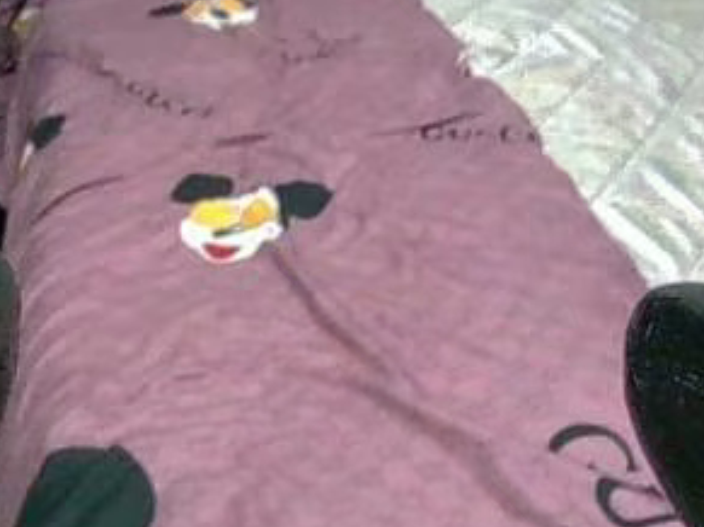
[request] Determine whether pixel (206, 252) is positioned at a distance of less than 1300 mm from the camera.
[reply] Yes.
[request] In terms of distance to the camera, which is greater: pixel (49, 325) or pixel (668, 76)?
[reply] Pixel (668, 76).
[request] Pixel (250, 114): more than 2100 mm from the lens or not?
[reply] No.
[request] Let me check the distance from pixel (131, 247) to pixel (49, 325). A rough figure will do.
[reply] 98 mm.
